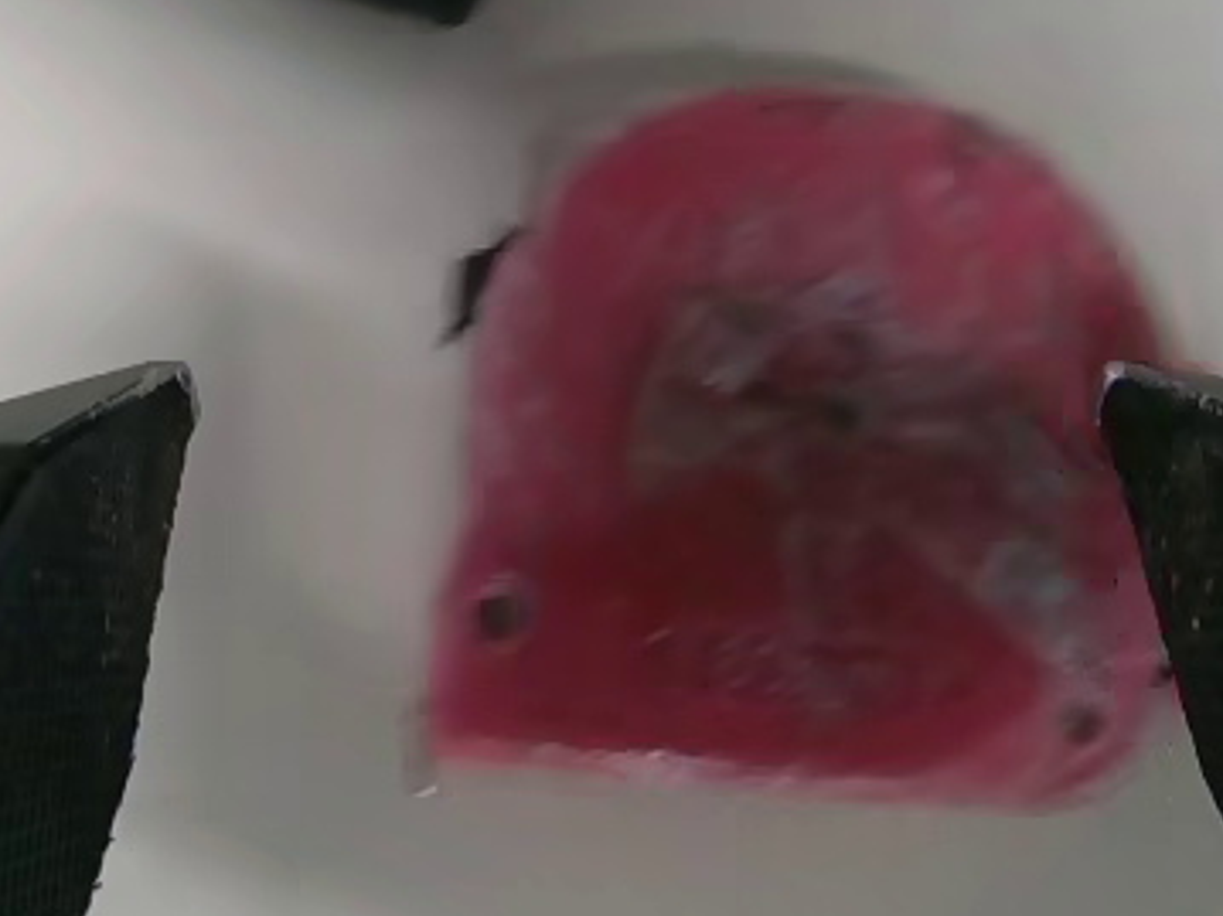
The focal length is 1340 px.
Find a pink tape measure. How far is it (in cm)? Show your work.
Position in the image: (795, 440)
Endpoints: (784, 781), (843, 89)
Span in pixels = sqrt((843 - 784)^2 + (781 - 89)^2) = 695 px
Physical span ≈ 5.3 cm
Distance = focal length * physical span / span in pixels = 1340 * 5.3 / 695 = 10.2 cm
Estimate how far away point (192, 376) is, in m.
0.114
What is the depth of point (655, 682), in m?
0.096
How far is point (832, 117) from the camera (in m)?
0.105
